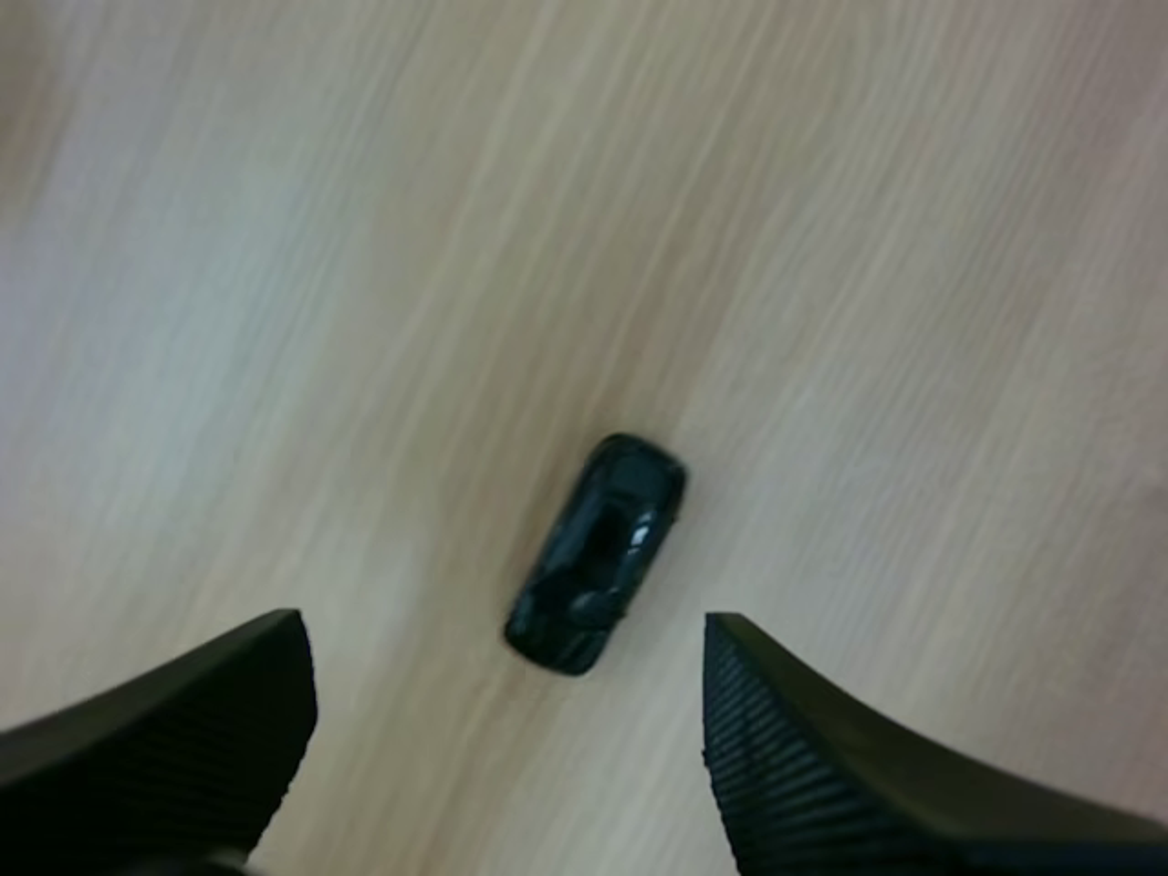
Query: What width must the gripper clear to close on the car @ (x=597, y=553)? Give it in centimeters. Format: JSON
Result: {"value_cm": 2.7}
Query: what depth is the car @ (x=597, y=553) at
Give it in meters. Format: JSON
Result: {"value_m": 0.183}
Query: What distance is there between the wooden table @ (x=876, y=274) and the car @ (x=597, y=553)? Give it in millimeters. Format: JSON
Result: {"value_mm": 111}
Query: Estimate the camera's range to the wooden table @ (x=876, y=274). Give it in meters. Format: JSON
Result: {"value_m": 0.199}
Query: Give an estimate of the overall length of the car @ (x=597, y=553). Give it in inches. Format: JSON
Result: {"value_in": 2.6}
